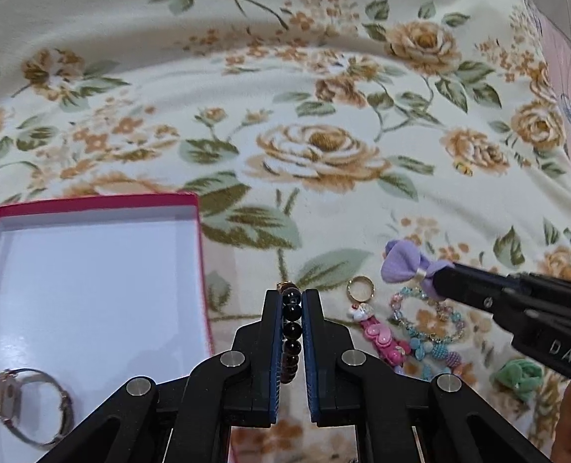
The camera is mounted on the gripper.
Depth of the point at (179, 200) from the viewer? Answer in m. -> around 0.243 m
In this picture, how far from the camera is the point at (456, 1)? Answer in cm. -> around 46.3 cm
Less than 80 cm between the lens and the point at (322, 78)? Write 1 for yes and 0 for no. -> 1
